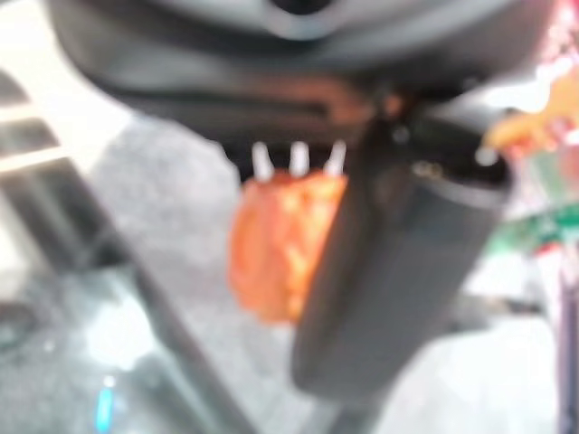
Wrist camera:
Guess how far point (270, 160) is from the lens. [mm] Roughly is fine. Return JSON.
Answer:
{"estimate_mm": 137}
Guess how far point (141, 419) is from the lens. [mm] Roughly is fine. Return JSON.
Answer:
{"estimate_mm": 120}
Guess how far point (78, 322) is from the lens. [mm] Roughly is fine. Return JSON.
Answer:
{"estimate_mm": 118}
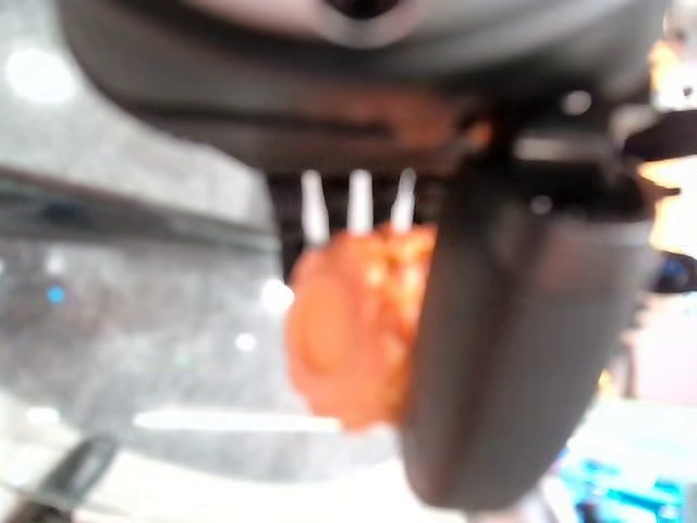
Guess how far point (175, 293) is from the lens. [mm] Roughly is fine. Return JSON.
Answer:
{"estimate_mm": 255}
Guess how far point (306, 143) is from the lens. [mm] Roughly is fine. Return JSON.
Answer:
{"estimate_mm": 63}
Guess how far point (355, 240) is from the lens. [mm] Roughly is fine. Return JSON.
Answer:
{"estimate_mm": 132}
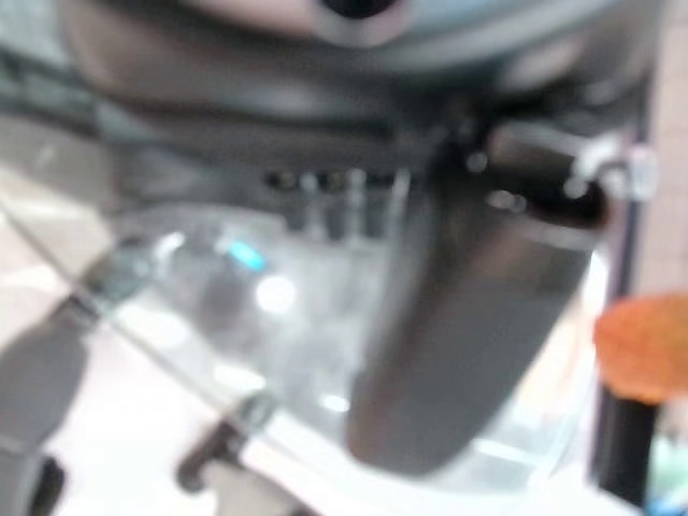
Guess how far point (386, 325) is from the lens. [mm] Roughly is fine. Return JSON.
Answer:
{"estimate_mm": 65}
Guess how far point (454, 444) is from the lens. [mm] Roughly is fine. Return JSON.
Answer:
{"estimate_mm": 71}
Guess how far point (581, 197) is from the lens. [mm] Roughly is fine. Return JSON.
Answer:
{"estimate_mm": 50}
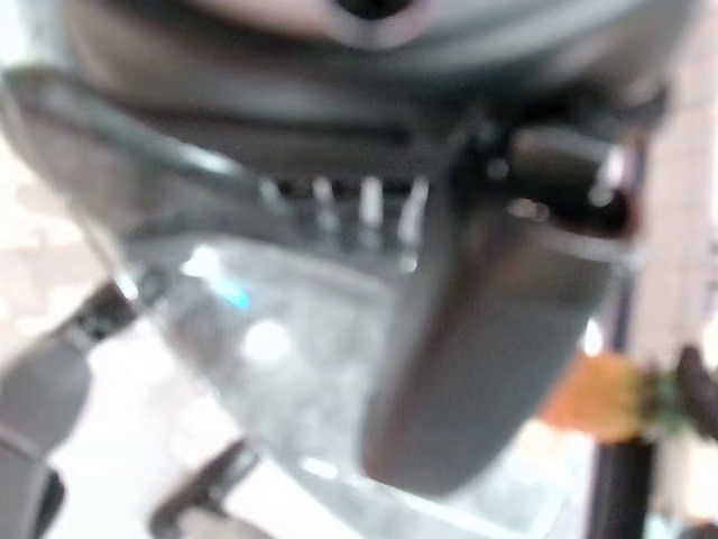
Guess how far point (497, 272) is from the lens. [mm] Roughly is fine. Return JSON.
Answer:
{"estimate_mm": 52}
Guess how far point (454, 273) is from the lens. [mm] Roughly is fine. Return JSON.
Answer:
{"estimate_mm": 56}
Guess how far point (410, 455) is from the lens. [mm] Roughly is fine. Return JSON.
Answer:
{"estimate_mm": 81}
